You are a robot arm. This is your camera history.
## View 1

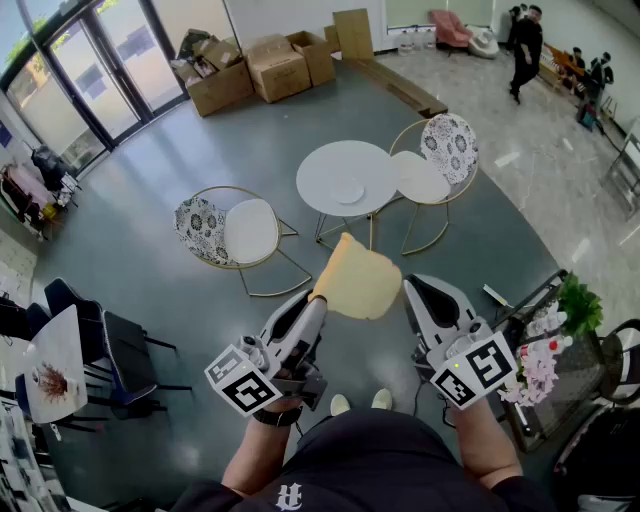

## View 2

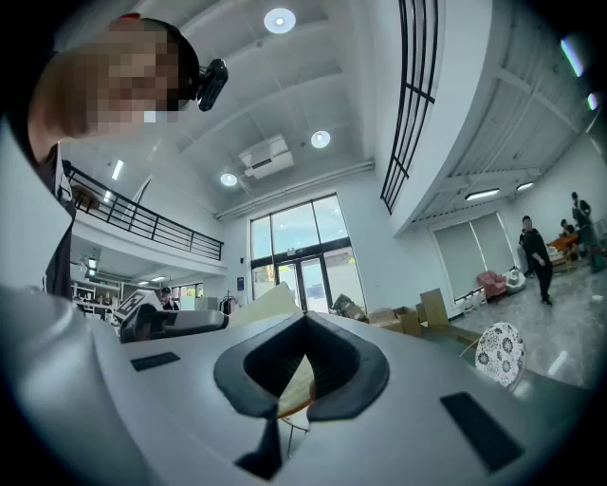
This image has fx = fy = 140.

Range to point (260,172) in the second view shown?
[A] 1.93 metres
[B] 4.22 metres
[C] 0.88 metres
B
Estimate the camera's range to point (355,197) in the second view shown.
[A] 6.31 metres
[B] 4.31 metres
B
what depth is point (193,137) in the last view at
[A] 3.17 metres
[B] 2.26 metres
A
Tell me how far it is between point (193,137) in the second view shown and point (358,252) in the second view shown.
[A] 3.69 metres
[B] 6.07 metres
B
